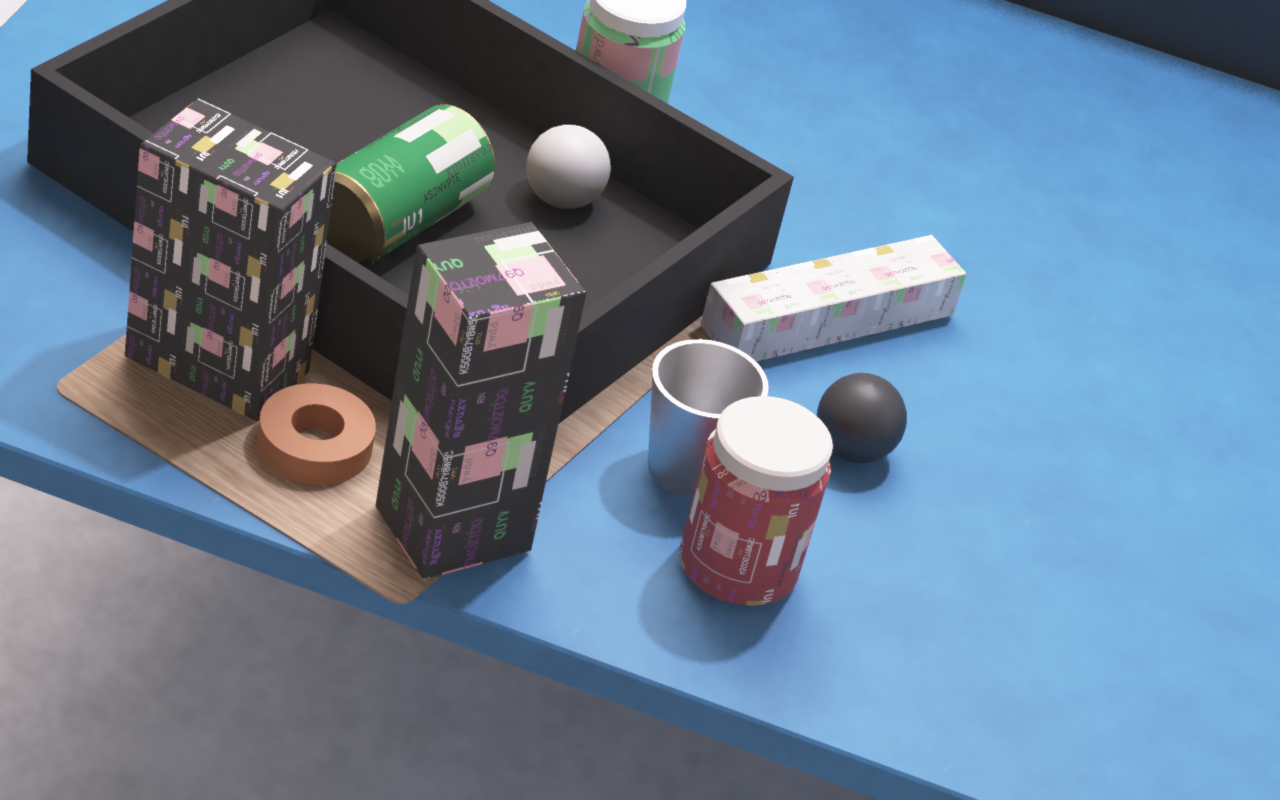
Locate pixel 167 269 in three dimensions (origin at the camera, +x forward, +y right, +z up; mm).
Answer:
(1626, -279, 77)

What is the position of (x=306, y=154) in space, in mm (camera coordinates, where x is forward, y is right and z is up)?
(1600, -194, 143)

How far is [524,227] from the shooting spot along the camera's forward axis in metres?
1.53

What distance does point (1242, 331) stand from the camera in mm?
1914

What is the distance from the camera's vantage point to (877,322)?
182.7 cm

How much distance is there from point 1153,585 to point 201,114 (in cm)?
64.5

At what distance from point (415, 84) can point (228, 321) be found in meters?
0.38

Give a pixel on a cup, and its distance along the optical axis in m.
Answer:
(694, 405), 1.704 m

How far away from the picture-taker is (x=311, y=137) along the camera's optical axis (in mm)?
1882

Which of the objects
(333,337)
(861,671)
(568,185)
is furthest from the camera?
(568,185)

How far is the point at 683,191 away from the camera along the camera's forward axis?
187.5cm

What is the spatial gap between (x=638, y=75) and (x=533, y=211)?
0.396 ft

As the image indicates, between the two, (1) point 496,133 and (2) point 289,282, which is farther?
(1) point 496,133

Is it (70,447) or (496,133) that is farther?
(496,133)

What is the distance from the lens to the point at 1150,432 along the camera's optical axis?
1.81m

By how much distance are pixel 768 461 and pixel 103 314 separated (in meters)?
0.45

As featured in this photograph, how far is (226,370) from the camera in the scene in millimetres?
1650

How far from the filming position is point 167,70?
1871mm
